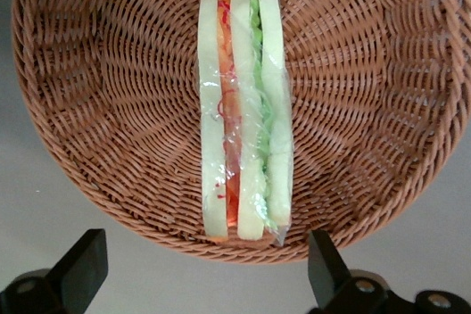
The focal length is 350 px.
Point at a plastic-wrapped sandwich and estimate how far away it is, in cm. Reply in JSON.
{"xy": [244, 84], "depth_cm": 19.0}
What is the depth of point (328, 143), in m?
0.27
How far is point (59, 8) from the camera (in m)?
0.23
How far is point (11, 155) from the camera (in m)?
0.34
